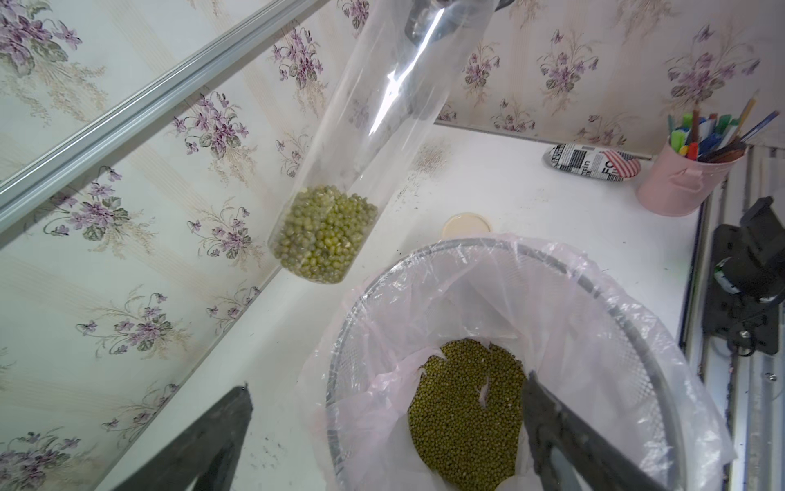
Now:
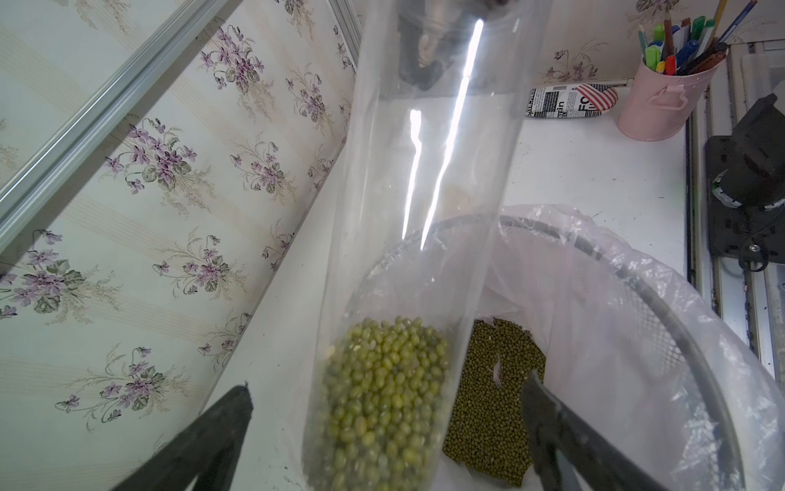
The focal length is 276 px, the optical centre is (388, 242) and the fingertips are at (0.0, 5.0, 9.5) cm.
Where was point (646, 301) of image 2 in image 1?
[630, 340]
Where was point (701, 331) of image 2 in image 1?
[672, 371]
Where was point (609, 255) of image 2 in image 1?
[606, 295]
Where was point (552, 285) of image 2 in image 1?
[552, 316]
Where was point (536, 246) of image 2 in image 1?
[544, 278]
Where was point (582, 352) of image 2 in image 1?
[569, 377]
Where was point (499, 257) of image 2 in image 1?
[510, 282]
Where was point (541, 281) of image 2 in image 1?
[543, 311]
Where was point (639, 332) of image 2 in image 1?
[620, 365]
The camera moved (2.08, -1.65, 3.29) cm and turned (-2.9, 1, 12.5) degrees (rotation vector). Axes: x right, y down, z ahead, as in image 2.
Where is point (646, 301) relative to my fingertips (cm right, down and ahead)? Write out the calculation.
In image 1: (630, 340)
Lens distortion: small, but non-square pixels can throw off triangulation
Depth ≈ 16.1 cm
Right of the camera ≈ 15.1 cm
Down from the camera ≈ 3.2 cm
From the fingertips = (right, down, depth) − fingertips = (15.1, 3.2, 16.1) − (0.0, 5.0, 9.5) = (15.1, -1.8, 6.6) cm
Would the fingertips close on that exact spot? no
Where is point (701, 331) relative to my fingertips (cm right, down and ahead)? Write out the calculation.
In image 1: (672, 371)
Lens distortion: small, but non-square pixels can throw off triangulation
Depth ≈ 14.3 cm
Right of the camera ≈ 16.3 cm
Down from the camera ≈ 4.4 cm
From the fingertips = (right, down, depth) − fingertips = (16.3, 4.4, 14.3) − (0.0, 5.0, 9.5) = (16.3, -0.6, 4.8) cm
Would the fingertips close on that exact spot? no
